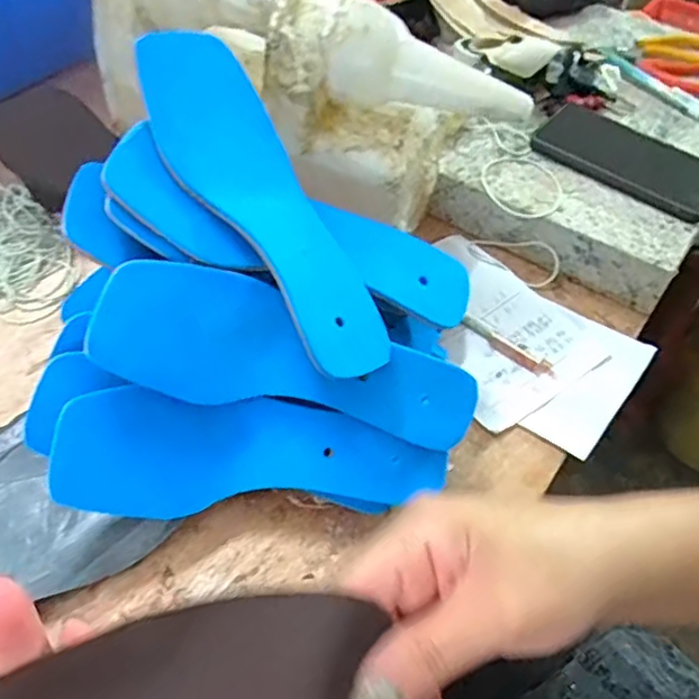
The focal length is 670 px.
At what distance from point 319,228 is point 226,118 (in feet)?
0.297

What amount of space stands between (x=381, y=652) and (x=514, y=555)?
0.056 metres

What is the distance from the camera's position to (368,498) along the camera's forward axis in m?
0.435

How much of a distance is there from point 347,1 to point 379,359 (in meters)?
0.255

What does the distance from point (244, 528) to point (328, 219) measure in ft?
0.687

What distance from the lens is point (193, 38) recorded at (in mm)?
422

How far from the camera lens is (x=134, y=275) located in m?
0.391

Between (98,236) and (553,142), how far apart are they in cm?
41.9

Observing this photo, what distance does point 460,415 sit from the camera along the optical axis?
1.420 ft

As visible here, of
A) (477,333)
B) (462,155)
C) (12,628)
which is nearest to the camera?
(12,628)

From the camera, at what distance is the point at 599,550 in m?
0.244

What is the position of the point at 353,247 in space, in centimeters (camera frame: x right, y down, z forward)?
(0.3, -6.5, 43.1)

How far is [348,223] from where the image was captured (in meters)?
0.444

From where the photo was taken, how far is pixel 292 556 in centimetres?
43.2

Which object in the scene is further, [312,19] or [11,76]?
[11,76]

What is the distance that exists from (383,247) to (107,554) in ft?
0.848

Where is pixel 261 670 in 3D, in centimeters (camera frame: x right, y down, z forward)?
(-2.8, 10.1, 21.2)

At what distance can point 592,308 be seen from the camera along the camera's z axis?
0.569 metres

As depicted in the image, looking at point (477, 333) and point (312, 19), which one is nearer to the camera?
point (312, 19)

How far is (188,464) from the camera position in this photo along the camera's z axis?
421 millimetres

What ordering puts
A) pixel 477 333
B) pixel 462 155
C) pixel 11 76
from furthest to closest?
pixel 11 76, pixel 462 155, pixel 477 333

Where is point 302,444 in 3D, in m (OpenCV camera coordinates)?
(-0.030, 0.061, 0.431)

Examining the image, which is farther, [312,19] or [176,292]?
[312,19]
